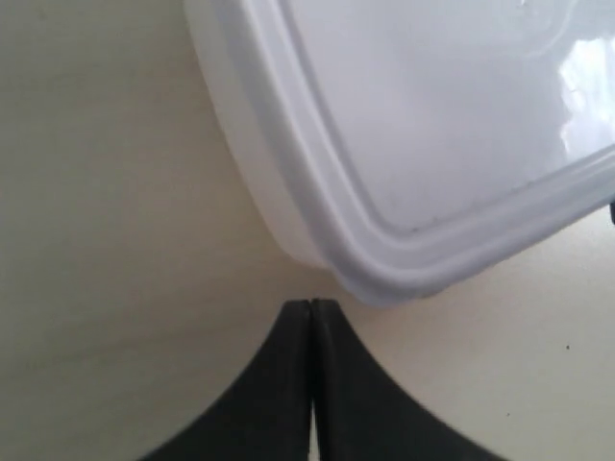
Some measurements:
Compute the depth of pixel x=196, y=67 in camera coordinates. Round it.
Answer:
17 centimeters or so.
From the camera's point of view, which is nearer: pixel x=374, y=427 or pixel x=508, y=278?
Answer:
Should be pixel x=374, y=427.
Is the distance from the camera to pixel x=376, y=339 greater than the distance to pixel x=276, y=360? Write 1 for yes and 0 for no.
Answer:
1
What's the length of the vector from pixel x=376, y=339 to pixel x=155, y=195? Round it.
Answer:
~10 centimeters
